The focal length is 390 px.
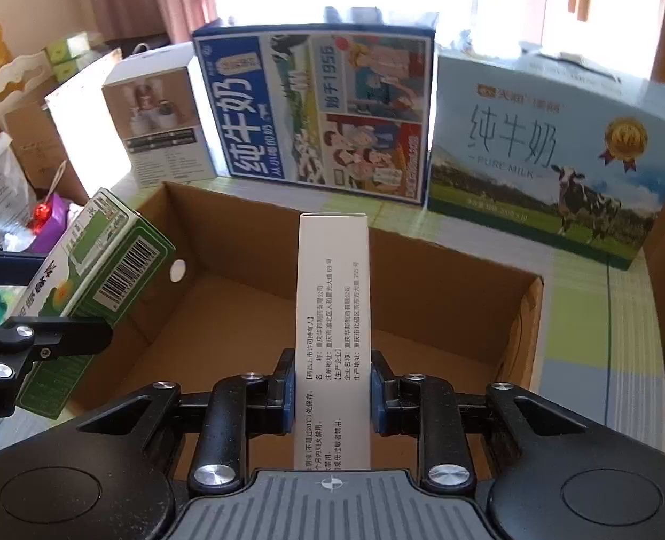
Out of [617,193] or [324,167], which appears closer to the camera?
[617,193]

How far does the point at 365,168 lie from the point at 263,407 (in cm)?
39.3

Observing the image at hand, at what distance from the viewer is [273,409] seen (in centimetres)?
9.4

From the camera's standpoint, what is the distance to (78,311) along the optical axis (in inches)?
7.64

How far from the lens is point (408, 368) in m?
0.338

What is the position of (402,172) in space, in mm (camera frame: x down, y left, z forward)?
(-108, -78, 437)

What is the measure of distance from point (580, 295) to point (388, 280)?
8.82 inches

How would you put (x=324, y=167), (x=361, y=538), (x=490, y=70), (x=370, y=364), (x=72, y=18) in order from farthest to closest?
(x=72, y=18) → (x=324, y=167) → (x=490, y=70) → (x=370, y=364) → (x=361, y=538)

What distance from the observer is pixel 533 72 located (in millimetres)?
296

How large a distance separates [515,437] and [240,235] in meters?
0.310

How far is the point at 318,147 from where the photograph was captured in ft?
1.487

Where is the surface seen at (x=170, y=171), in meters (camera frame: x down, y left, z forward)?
(-0.140, 0.227, 0.530)

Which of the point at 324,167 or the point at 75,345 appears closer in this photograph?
the point at 75,345

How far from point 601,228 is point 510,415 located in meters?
0.383

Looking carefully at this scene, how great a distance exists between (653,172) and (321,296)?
0.358m

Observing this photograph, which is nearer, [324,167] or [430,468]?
[430,468]

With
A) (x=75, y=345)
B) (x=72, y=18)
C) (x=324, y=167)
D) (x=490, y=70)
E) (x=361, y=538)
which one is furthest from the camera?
(x=72, y=18)

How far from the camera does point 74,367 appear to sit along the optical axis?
192 mm

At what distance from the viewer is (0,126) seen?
3.127 ft

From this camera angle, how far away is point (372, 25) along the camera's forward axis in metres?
0.324

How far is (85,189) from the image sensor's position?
3.345 feet

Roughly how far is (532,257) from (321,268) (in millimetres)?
352

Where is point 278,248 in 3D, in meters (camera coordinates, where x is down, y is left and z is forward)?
(-0.018, 0.045, 0.342)
